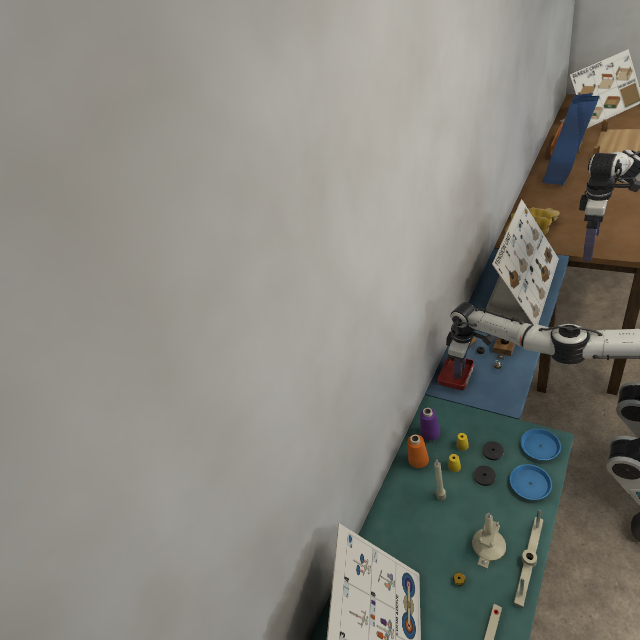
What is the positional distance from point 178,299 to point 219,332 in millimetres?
97

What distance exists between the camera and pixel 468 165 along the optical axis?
1.602m

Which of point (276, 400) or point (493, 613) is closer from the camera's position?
point (276, 400)

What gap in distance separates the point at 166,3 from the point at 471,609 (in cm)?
128.7

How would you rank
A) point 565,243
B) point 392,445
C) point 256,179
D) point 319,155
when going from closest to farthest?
point 256,179 < point 319,155 < point 392,445 < point 565,243

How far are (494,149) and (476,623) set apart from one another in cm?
155.2

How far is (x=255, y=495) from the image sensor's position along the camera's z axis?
0.864m

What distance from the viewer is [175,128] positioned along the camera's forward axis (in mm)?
578

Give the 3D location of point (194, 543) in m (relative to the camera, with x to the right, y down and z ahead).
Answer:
(-0.190, 0.339, 0.743)

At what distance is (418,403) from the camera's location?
159.3 cm

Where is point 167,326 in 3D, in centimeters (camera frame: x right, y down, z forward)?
(-19.3, 0.8, 62.1)

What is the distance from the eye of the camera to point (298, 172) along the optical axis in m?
0.804

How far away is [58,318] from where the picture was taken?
1.626 ft

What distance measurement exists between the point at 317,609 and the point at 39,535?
0.866 metres

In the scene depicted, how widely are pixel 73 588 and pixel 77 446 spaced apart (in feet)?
0.576

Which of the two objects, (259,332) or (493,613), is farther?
(493,613)

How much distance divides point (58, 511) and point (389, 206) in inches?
34.68

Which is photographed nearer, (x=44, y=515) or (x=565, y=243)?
(x=44, y=515)

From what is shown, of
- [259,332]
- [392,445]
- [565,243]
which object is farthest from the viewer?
[565,243]

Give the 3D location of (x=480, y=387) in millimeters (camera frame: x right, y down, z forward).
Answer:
(520, 219, 1590)

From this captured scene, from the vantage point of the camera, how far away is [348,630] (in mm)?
964

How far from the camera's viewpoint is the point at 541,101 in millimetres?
2475

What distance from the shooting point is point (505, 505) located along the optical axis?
129.2 cm
